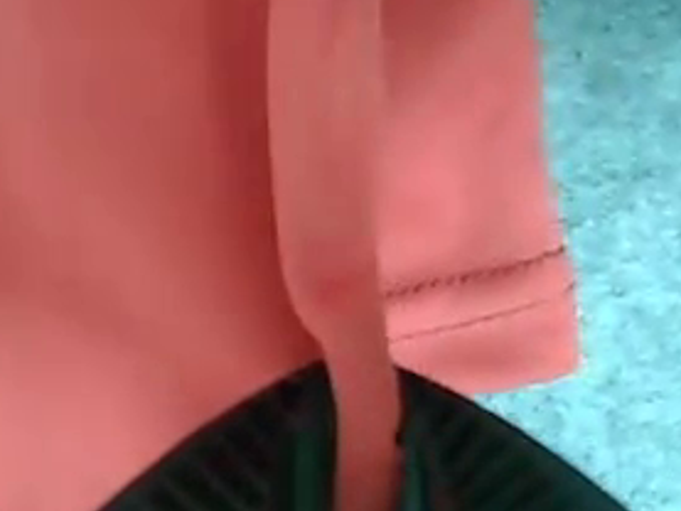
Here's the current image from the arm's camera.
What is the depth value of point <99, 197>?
13.7 cm.
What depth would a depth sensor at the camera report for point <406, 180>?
15.7 cm.
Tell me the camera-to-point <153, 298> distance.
14.1 cm.
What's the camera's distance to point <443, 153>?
15.7 cm.
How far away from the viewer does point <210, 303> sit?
14.1 cm.
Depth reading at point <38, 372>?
14.3 cm.
